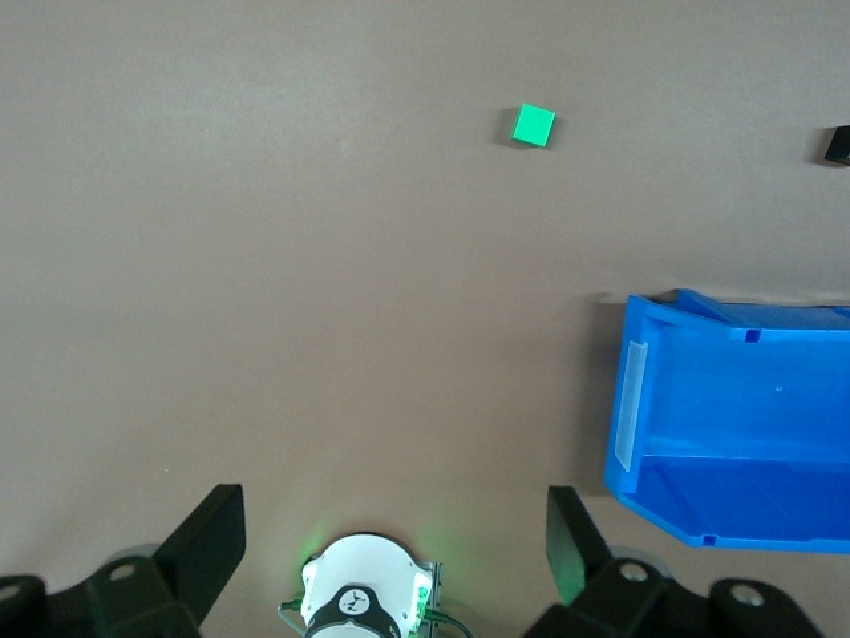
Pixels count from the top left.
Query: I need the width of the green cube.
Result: Roughly 3.6 cm
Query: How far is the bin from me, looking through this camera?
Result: Roughly 57.4 cm
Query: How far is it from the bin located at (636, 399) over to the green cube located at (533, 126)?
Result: Roughly 31.8 cm
